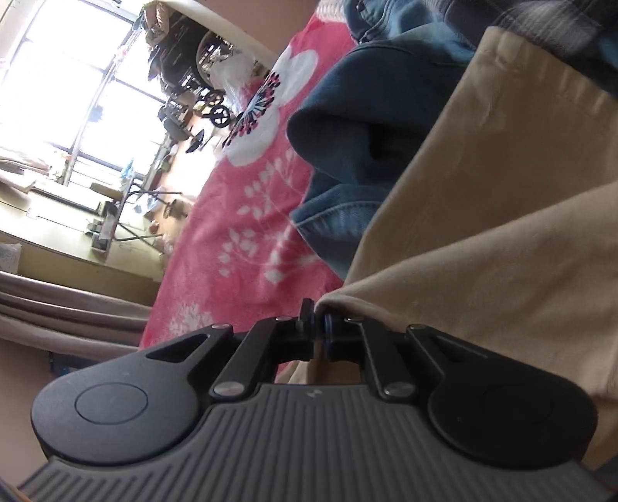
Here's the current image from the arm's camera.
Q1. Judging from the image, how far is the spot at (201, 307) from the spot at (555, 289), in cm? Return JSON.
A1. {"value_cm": 31.1}

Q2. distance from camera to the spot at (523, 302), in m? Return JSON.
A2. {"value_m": 0.093}

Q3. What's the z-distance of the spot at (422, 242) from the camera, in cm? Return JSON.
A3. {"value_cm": 11.9}

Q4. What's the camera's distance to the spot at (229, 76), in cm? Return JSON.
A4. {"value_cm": 129.8}

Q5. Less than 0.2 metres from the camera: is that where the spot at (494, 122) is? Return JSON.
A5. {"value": true}

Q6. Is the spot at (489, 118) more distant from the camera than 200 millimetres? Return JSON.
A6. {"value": false}

